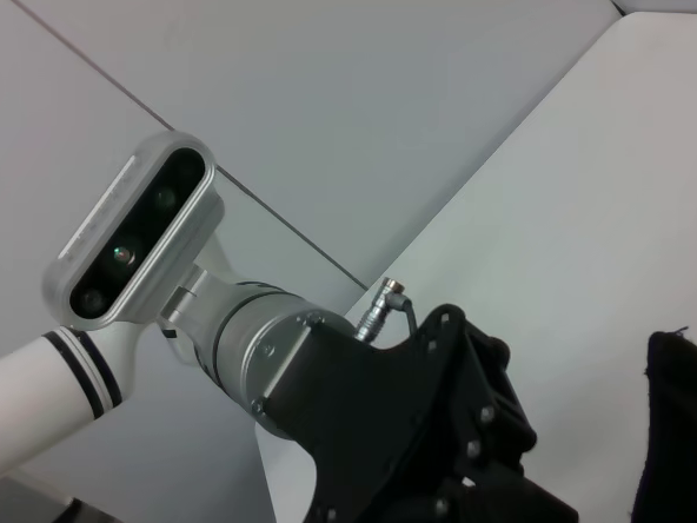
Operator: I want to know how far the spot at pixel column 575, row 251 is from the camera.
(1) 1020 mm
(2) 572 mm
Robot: 2
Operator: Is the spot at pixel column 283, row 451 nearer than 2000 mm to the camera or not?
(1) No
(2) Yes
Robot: 2
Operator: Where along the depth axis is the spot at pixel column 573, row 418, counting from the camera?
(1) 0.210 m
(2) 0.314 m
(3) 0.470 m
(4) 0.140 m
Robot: 3
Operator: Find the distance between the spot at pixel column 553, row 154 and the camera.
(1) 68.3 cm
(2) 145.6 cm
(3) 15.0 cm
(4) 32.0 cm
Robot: 1
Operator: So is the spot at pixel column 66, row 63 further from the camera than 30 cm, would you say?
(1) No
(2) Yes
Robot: 2
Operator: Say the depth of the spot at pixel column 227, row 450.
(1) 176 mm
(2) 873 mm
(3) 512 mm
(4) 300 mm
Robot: 2
